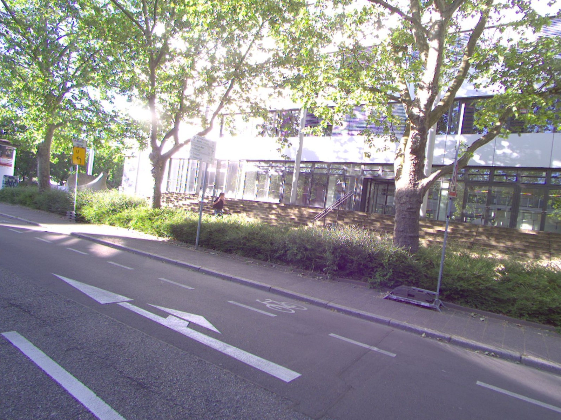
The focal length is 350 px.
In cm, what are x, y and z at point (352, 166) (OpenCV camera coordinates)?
(560, -321, 2664)

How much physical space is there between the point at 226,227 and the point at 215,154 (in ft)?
7.78

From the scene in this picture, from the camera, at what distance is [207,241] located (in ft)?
38.2

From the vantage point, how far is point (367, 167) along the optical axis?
27077 mm

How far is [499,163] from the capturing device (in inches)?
700

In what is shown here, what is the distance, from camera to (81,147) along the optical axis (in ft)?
52.1

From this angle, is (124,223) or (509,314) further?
(124,223)

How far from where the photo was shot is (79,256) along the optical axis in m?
8.68

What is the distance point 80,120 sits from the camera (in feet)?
70.7

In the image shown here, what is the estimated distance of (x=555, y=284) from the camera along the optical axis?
712 cm

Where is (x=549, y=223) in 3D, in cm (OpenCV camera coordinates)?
(1547, 76, 1901)

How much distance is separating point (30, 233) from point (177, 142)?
21.4 feet

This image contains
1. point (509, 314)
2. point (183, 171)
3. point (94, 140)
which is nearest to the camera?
point (509, 314)

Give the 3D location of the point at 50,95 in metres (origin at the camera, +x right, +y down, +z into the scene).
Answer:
(-10.77, -5.19, 17.03)

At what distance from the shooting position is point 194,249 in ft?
38.3

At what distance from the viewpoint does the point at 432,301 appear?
6869 mm

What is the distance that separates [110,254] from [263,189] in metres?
20.7

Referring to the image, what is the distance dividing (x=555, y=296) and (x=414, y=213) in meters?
3.26

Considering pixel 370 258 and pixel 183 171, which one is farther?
pixel 183 171

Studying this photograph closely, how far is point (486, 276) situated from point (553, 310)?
133cm

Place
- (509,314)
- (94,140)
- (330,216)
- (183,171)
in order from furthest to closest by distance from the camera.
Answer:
(183,171)
(94,140)
(330,216)
(509,314)

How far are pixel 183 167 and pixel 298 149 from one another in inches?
600

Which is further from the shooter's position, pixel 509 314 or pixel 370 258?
pixel 370 258
